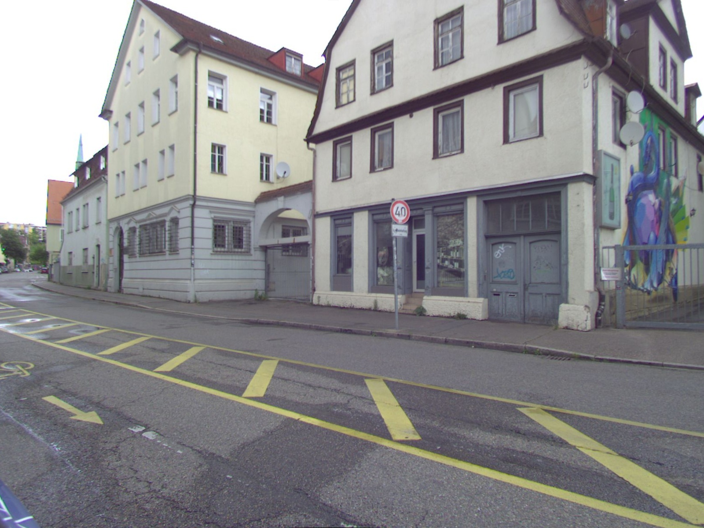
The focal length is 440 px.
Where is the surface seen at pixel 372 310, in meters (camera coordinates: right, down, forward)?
(0.71, 1.56, 15.17)

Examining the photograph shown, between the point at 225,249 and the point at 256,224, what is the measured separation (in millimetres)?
1938

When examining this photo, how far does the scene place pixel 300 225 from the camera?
2288cm

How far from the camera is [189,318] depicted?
14444 millimetres

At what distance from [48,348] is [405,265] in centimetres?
1006

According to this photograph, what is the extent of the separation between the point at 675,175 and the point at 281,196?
1509 cm

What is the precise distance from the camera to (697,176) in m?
18.8

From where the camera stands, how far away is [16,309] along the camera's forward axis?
655 inches

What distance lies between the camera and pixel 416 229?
14.8m

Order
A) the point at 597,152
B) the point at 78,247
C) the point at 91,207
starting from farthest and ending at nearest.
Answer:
the point at 78,247
the point at 91,207
the point at 597,152

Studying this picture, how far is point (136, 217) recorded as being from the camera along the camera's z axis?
2351 centimetres

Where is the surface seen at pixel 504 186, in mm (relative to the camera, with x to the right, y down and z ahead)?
(4086, -2035, 11968)

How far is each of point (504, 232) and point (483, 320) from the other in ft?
8.02

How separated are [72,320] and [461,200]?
12212 mm

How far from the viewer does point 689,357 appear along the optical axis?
782 centimetres

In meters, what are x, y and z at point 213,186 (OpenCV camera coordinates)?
(-6.20, -3.37, 19.36)

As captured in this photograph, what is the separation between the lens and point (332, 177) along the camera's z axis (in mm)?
17020

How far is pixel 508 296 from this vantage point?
1227cm

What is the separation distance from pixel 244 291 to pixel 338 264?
581 cm

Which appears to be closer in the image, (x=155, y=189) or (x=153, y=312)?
(x=153, y=312)

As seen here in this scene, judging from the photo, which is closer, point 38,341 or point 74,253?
point 38,341

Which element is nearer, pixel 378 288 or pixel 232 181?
pixel 378 288

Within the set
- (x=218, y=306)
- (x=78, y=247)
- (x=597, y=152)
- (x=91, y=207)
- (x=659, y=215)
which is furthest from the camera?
(x=78, y=247)
